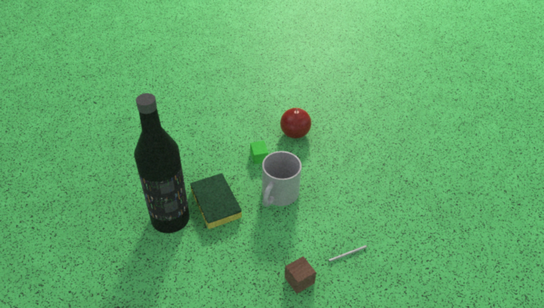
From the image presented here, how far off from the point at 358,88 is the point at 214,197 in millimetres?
519

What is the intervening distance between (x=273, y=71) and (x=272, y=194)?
0.455 meters

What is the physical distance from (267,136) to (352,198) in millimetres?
256

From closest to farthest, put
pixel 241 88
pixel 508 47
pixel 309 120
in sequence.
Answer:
pixel 309 120 → pixel 241 88 → pixel 508 47

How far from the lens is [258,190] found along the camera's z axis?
1.034 metres

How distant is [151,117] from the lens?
777mm

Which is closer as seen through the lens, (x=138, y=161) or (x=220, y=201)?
(x=138, y=161)

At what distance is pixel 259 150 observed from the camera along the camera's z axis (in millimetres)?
1077

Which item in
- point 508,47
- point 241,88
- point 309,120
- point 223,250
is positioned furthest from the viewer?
point 508,47

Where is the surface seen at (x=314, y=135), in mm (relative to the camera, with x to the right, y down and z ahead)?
(98, -44, 1157)

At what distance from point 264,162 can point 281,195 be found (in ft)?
0.245

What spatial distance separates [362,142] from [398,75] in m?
0.291

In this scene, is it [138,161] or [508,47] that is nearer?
[138,161]

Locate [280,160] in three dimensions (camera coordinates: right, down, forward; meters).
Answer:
(0.017, 0.013, 1.019)

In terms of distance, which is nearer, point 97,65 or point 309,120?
point 309,120

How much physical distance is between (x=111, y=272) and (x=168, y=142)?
0.269 meters

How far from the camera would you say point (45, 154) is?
1.095m

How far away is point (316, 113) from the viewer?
1212 millimetres

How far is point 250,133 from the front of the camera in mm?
1157

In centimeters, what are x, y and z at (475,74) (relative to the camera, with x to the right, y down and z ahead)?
(54.9, -21.4, 133.5)

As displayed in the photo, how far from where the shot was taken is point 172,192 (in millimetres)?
878

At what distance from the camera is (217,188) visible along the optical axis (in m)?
1.004

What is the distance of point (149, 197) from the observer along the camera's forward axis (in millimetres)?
887
